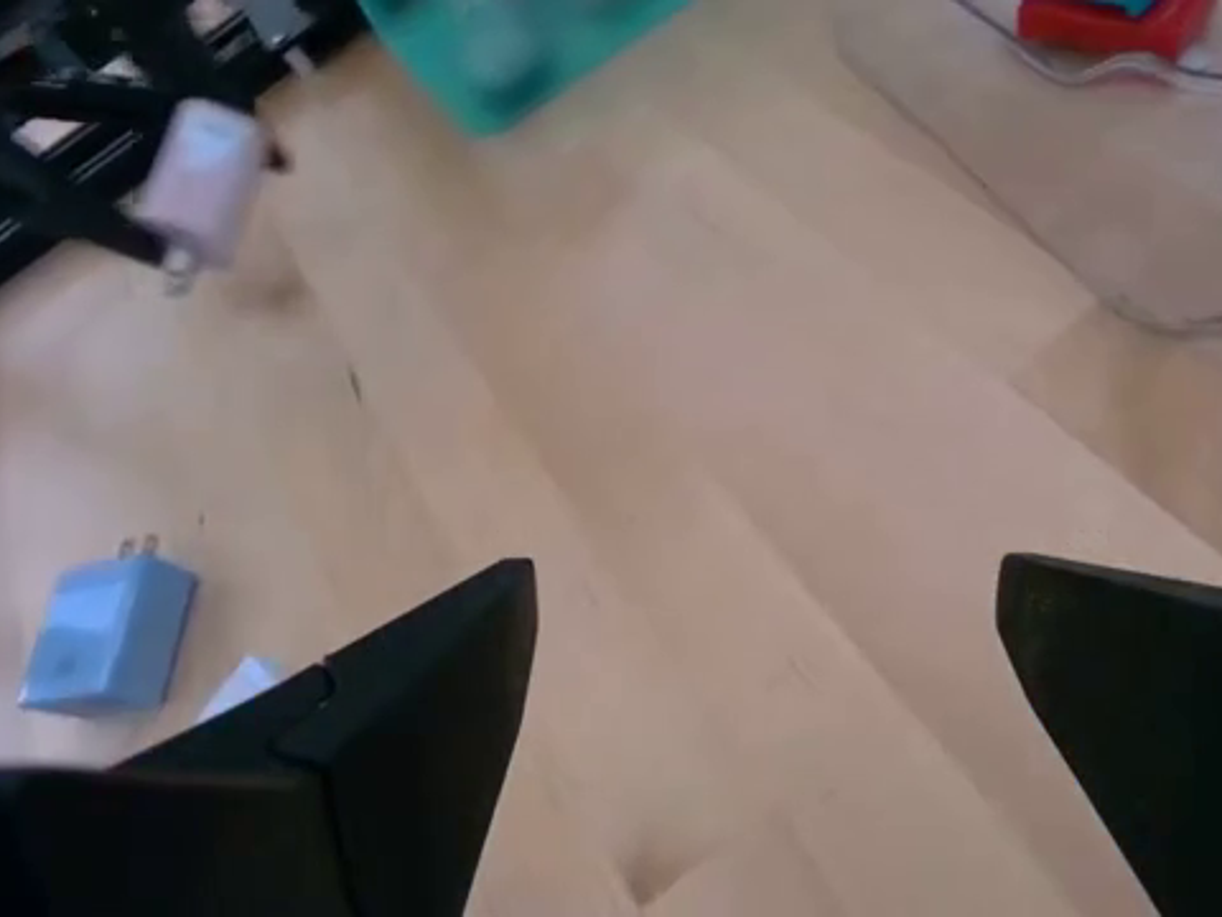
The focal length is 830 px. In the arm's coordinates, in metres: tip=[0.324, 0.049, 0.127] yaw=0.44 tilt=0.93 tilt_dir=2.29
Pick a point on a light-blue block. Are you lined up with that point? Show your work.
Light-blue block: pixel (118, 612)
Spot straight below the gripper: (916, 765)
Gap right in the picture ≈ -0.288 m
Gap up in the picture ≈ 0.064 m
Picture right, in the arm's axes = (cos(yaw), sin(yaw)) = (cos(0.44), sin(0.44)) = (0.905, 0.426)
Picture up, in the arm's axes = (-sin(yaw), cos(yaw)) = (-0.426, 0.905)
Move = gap right * picture right + gap up * picture up = -0.288 * (0.905, 0.426) + 0.064 * (-0.426, 0.905) = (-0.288, -0.065) m
Target = tip + move = (0.324, 0.049) + (-0.288, -0.065) = (0.036, -0.016) m
Distance to move = sqrt((-0.288)^2 + (-0.065)^2) = 0.295 m
Lined up (within 0.02 m)? 0.295 >= 0.02, so no
